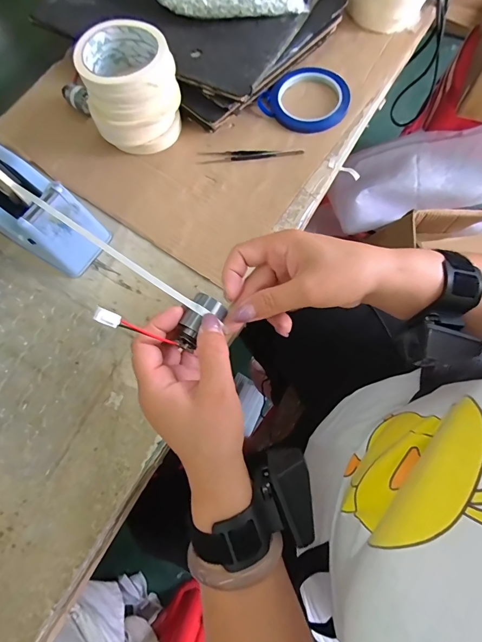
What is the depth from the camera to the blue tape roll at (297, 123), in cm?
45.0
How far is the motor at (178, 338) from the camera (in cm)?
23.7
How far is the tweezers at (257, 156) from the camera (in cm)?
43.4
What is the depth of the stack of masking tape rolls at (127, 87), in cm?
40.9
